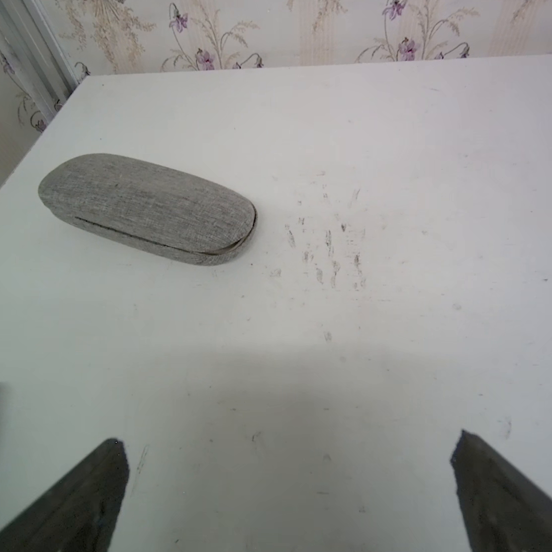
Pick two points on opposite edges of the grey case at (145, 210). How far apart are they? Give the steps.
Real size ≈ 6.4 cm
Opposite edges: (134, 247), (159, 165)
Size in the image = √((159 - 134)² + (247 - 165)²) = 86 px
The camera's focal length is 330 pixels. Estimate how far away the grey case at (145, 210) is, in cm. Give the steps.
Depth = focal length × real size / size in the image = 330 × 6.4 / 86 = 24.6 cm
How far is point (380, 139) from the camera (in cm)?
29.1
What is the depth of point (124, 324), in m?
0.204
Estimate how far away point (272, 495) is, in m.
0.150
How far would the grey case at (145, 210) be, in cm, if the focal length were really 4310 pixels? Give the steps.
Depth = focal length × real size / size in the image = 4310 × 6.4 / 86 = 320.7 cm
